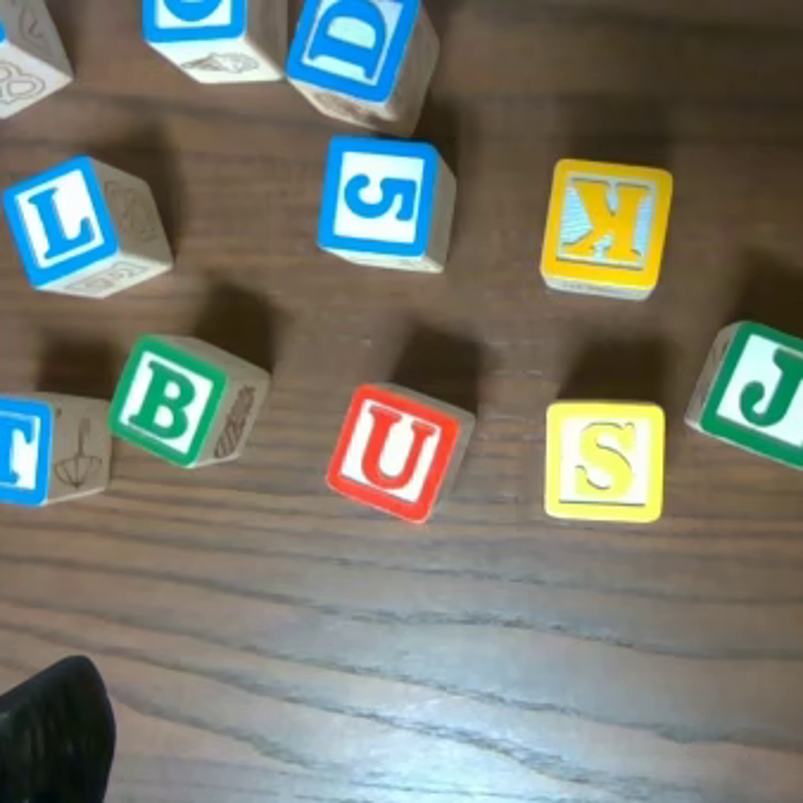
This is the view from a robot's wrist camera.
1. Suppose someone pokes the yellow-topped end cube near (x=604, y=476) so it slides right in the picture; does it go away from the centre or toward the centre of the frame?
Away from the centre.
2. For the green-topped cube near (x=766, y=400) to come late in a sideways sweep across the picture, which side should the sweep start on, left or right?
Left.
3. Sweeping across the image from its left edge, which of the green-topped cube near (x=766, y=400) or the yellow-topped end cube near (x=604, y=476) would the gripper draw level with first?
The yellow-topped end cube.
